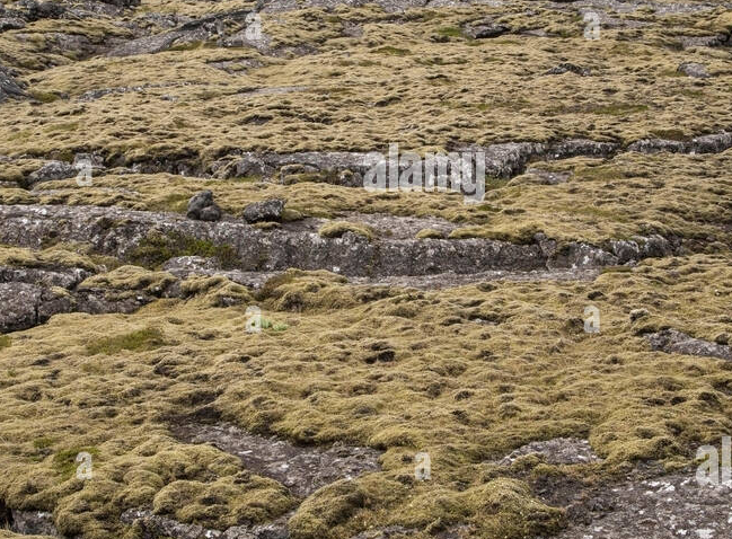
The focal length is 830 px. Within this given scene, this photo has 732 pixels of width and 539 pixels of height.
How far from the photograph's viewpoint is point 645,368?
2385cm

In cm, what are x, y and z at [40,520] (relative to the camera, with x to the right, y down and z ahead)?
(-727, 560, 1962)

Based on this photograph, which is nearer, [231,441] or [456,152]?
[231,441]

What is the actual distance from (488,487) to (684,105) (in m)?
43.1

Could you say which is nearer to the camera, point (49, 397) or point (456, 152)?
point (49, 397)

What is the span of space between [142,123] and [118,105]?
706 centimetres

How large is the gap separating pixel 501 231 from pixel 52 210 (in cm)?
2112

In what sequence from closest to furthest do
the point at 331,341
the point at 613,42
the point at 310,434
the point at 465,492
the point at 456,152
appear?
1. the point at 465,492
2. the point at 310,434
3. the point at 331,341
4. the point at 456,152
5. the point at 613,42

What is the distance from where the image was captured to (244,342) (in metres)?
28.5

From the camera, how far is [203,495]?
756 inches

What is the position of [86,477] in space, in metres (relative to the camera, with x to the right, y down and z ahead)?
(-6.58, 4.89, 20.57)

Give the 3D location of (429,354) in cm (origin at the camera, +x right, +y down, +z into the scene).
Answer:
(202, 266, 2635)

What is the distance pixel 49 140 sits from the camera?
171 ft

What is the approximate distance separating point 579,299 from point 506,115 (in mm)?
25879

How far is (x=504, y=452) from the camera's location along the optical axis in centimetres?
2037

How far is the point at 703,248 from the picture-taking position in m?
35.5

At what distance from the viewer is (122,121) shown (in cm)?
5564

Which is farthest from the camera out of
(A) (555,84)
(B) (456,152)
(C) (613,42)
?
(C) (613,42)

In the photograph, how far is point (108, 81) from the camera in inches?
2717

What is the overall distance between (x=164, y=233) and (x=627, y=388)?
890 inches

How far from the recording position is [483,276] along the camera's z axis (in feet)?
110

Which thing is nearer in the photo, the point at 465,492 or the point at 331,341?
the point at 465,492

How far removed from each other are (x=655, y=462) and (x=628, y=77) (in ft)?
158
